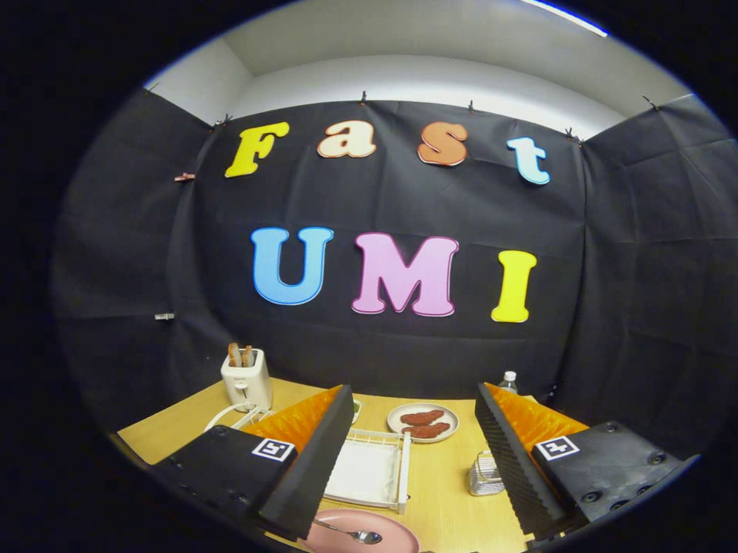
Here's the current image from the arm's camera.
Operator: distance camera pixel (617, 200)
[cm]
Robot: 60.8
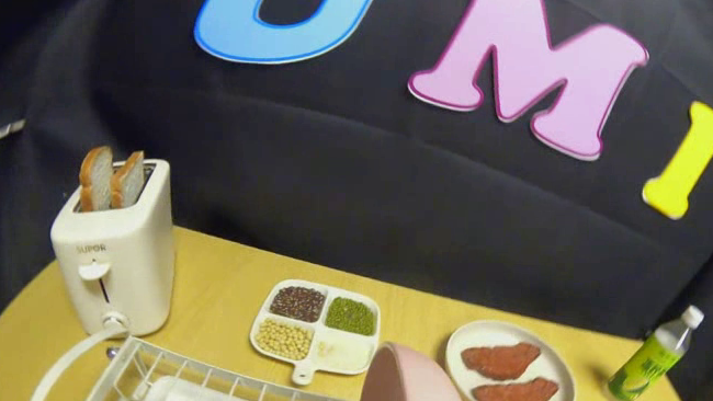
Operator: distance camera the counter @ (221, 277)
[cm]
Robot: 50.5
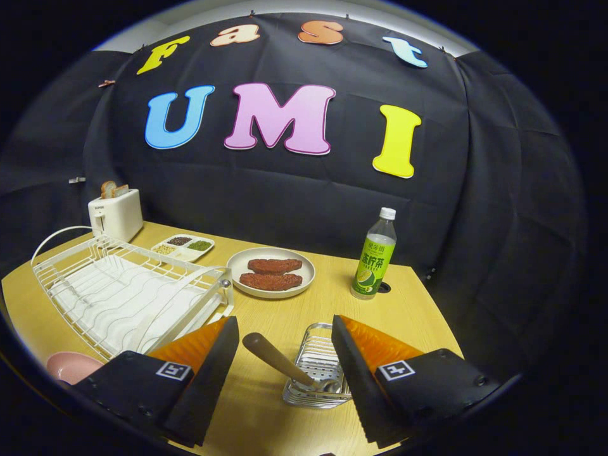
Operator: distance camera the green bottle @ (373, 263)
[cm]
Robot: 38.6
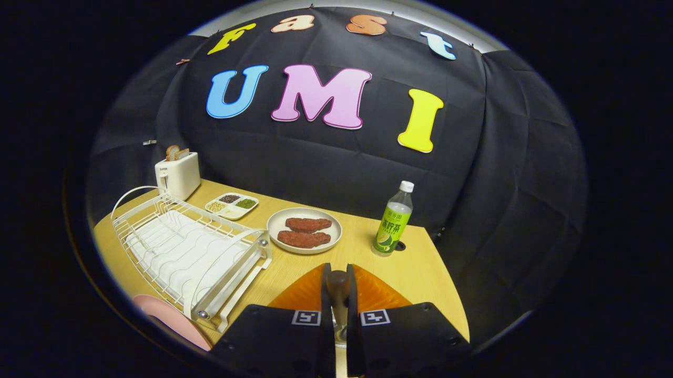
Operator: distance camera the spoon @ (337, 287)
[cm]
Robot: 9.0
